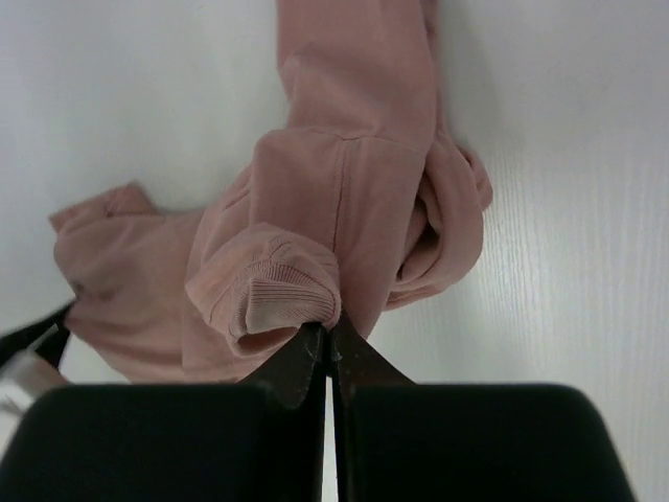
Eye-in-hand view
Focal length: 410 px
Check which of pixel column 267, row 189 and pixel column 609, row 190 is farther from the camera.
Probably pixel column 609, row 190.
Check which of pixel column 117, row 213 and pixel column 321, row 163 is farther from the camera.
Probably pixel column 117, row 213.
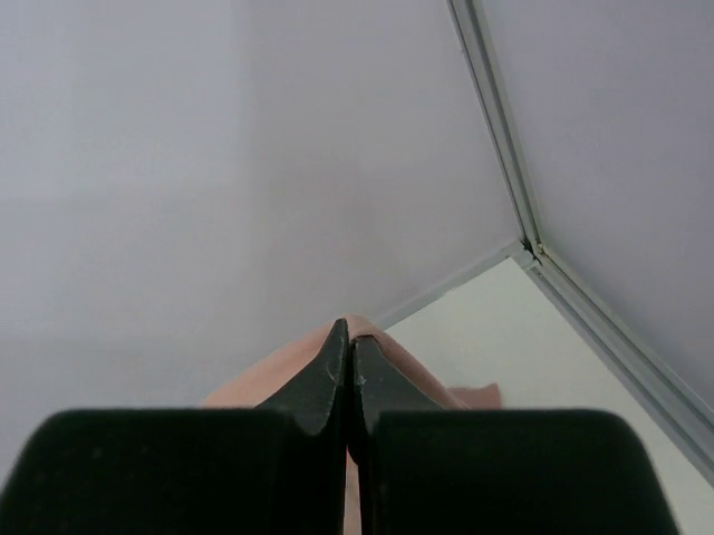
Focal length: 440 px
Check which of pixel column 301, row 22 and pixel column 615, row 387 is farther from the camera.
Probably pixel column 615, row 387.
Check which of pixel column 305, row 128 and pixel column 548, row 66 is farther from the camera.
Probably pixel column 305, row 128.
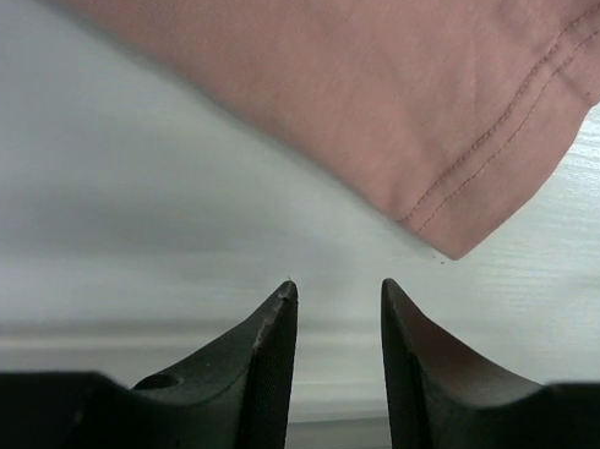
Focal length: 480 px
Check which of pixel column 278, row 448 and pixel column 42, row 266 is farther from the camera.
Probably pixel column 42, row 266.
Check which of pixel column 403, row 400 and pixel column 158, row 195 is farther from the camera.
Probably pixel column 158, row 195.
